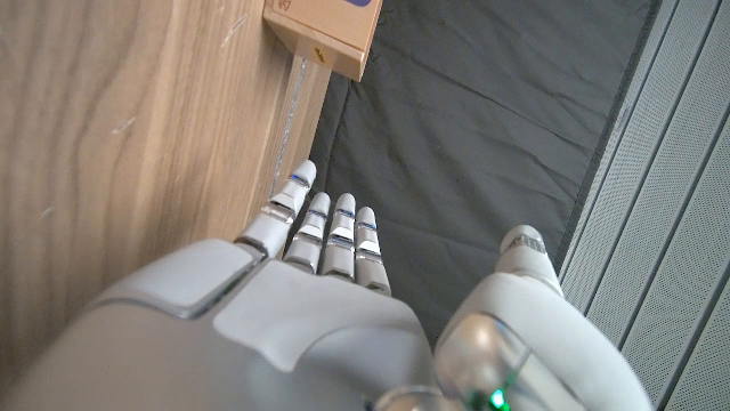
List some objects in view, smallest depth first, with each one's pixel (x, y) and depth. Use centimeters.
- orange cardboard box: [335, 34], 21.5 cm
- black fabric sheet: [467, 123], 70.1 cm
- gray perforated metal panel: [615, 202], 137.5 cm

